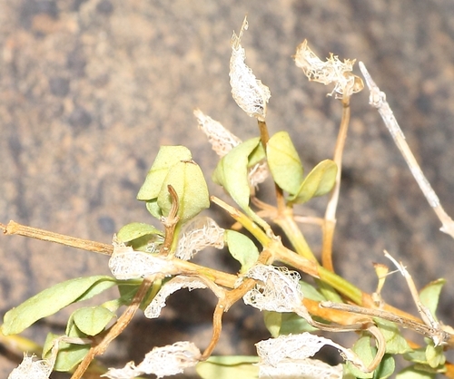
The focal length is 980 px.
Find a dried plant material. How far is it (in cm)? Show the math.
Location: (300, 350)
Edge pixels: (257, 348), (355, 354)
Size in the image = sqrt((355 - 257)**2 + (354 - 348)**2) = 98 px
Real size ~ 1.3 cm
Depth = focal length * real size / size in the image = 980 * 1.3 / 98 = 13.0 cm
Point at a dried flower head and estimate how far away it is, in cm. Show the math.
Location: (246, 81)
Edge pixels: (233, 32), (259, 119)
Size in the image = sqrt((259 - 233)**2 + (119 - 32)**2) = 91 px
Real size ~ 1.3 cm
Depth = focal length * real size / size in the image = 980 * 1.3 / 91 = 14.0 cm
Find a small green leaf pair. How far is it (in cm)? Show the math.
Location: (176, 178)
Edge pixels: (167, 146), (182, 223)
Size in the image = sqrt((182 - 167)**2 + (223 - 146)**2) = 78 px
Real size ~ 1.1 cm
Depth = focal length * real size / size in the image = 980 * 1.1 / 78 = 13.8 cm
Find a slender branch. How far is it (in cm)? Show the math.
Location: (336, 189)
Edge pixels: (325, 267), (347, 93)
Size in the image = sqrt((347 - 325)**2 + (267 - 93)**2) = 175 px
Real size ~ 2.8 cm
Depth = focal length * real size / size in the image = 980 * 2.8 / 175 = 15.7 cm
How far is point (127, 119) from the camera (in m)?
0.20
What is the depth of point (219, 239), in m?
0.14
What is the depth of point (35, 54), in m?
0.20
